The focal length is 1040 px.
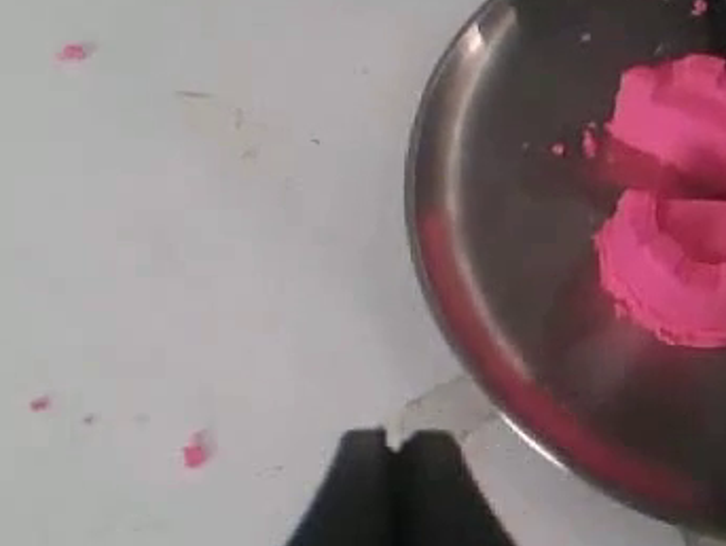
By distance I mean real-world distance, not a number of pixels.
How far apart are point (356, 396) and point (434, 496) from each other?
29.0cm

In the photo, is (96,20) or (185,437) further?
(96,20)

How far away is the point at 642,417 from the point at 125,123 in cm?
24.2

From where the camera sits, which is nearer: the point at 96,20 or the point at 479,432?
the point at 479,432

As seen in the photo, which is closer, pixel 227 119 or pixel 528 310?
pixel 528 310

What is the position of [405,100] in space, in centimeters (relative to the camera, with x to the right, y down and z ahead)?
(1.8, -7.3, 43.6)

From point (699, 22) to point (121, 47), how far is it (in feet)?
0.820

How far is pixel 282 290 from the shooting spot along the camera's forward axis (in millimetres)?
407

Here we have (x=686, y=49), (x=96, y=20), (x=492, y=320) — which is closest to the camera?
(x=492, y=320)

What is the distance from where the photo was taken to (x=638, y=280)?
0.371 meters

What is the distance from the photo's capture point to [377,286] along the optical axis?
404 mm

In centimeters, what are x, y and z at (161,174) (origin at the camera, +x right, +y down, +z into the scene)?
(-8.3, -4.1, 43.2)

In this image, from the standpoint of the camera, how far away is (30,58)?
0.461m

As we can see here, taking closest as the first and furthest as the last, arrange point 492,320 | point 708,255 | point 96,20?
1. point 708,255
2. point 492,320
3. point 96,20

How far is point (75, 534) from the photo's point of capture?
1.243 feet

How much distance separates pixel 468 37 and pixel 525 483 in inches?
7.16

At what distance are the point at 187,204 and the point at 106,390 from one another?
81 millimetres

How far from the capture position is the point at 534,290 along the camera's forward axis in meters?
0.396

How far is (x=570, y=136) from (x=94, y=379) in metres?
0.210

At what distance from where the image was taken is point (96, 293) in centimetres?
41.4

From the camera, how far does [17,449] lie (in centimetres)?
39.3

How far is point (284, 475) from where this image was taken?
379 millimetres

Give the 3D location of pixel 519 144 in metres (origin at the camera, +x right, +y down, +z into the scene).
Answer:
(0.064, -0.052, 0.420)
